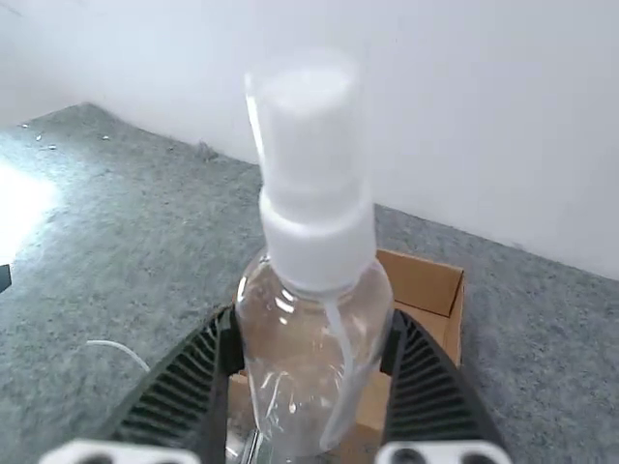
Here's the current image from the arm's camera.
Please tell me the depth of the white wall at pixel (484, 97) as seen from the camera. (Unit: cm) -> 49.8 centimetres.
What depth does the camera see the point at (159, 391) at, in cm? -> 9.1 centimetres.
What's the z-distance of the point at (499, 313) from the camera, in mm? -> 458 millimetres.
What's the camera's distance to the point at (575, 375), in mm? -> 403 millimetres.
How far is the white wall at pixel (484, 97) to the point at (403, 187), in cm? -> 16.0 centimetres.
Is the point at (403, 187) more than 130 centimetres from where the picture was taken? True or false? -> False.
